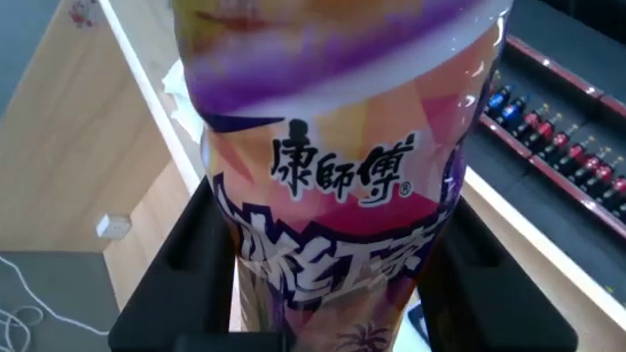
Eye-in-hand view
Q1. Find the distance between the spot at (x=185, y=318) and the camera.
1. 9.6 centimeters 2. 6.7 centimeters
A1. 2. 6.7 centimeters

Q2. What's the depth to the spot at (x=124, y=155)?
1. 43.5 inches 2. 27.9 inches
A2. 1. 43.5 inches

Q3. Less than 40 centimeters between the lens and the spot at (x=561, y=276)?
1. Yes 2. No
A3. 2. No

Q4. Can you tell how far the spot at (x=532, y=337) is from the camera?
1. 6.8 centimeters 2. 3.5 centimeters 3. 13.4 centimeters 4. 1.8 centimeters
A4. 1. 6.8 centimeters

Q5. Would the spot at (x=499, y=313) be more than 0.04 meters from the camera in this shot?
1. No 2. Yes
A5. 2. Yes

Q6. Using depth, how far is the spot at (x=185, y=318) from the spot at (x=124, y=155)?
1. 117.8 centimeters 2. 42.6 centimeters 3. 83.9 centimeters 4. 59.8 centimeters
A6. 1. 117.8 centimeters

